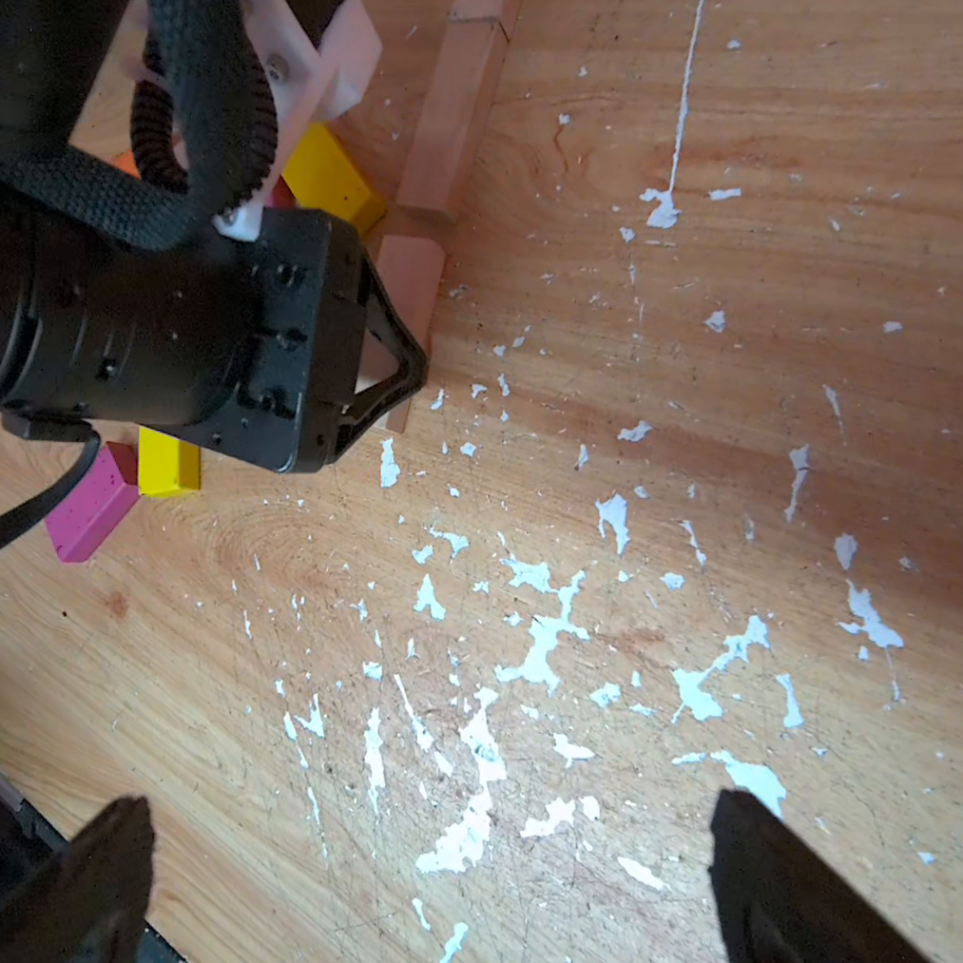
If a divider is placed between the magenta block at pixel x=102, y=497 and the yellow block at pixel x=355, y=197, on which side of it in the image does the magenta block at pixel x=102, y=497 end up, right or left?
Left
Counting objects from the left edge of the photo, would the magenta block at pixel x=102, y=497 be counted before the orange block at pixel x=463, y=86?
Yes
